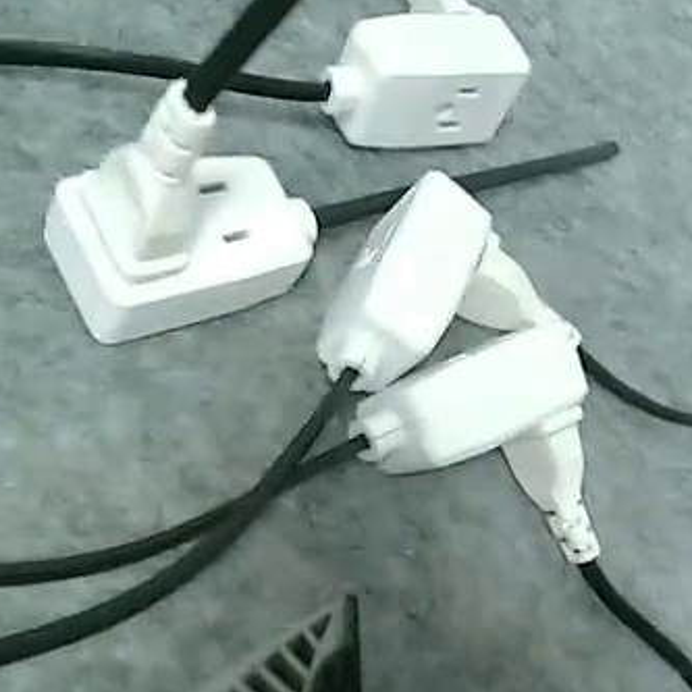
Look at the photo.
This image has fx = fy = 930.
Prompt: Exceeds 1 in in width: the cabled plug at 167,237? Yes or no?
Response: Yes

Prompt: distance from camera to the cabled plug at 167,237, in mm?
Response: 177 mm

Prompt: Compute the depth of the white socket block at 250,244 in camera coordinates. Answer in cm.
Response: 20.0 cm

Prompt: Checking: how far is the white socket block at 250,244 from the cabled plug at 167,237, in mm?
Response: 25 mm

